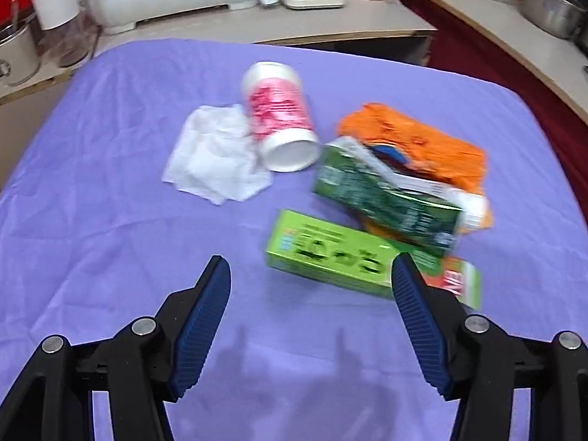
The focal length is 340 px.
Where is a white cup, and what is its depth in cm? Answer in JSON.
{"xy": [288, 143], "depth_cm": 27.2}
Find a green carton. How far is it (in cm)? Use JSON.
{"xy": [315, 249], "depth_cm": 23.3}
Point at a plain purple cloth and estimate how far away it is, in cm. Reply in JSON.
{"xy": [312, 418], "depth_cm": 17.5}
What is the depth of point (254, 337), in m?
0.209
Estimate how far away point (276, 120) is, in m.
0.278
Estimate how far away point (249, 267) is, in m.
0.244
